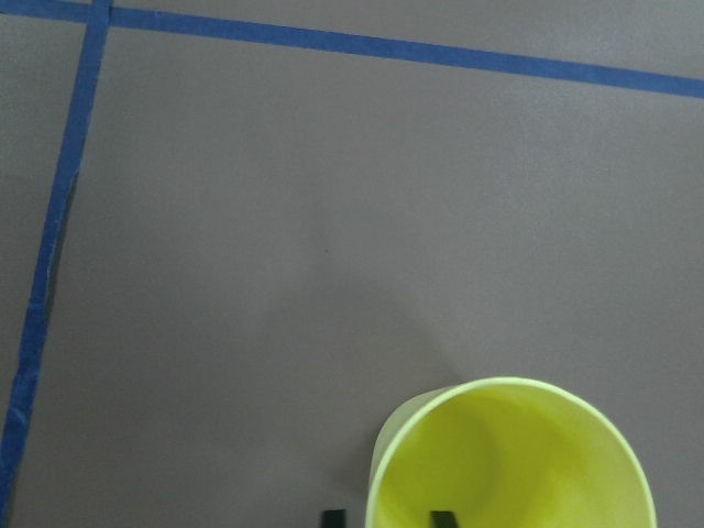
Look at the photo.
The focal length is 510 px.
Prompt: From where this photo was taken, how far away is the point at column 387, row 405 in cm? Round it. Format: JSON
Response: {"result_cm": 22}

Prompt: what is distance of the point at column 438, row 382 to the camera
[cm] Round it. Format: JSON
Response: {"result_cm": 22}

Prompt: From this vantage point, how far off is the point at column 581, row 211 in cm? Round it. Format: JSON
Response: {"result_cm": 23}

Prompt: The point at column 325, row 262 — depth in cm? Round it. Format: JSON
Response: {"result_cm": 22}

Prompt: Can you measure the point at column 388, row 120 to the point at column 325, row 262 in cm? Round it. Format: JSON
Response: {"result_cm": 7}

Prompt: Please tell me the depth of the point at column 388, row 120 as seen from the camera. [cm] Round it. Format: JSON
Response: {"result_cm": 24}

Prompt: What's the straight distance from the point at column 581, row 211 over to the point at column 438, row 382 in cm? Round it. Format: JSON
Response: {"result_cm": 10}

